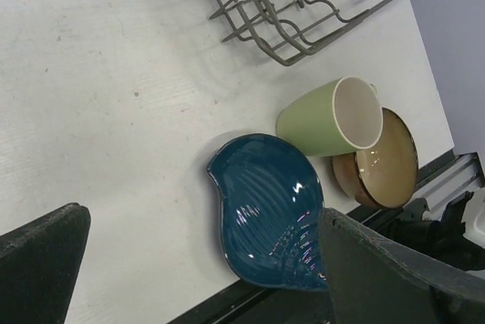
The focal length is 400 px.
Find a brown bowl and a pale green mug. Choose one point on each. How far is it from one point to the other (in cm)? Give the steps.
Brown bowl: at (376, 172), depth ≈ 54.5 cm
Pale green mug: at (331, 122), depth ≈ 40.5 cm
Difference in the image plane ≈ 11.7 cm
Depth difference = 54.5 − 40.5 = 14.0 cm
Distance = √(difference in the image plane² + depth difference²) = √(11.7² + 14.0²) = 18.2 cm
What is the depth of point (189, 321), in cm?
39.8
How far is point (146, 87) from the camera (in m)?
0.403
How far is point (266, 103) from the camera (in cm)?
48.7
